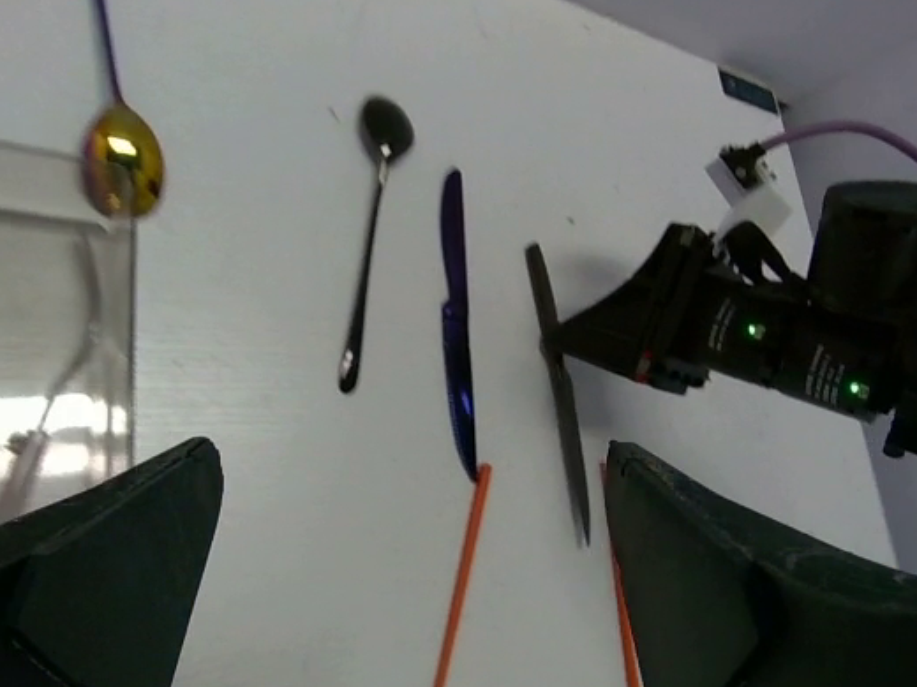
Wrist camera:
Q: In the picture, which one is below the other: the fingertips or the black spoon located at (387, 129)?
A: The fingertips.
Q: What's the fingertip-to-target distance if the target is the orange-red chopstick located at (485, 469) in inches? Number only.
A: 11.7
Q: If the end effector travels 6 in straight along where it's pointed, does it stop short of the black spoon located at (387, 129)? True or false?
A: True.
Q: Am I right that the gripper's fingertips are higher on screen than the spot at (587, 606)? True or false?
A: True.
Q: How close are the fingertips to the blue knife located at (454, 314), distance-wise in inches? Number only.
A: 12.3
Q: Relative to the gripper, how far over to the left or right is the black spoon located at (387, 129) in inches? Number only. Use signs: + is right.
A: -1.1
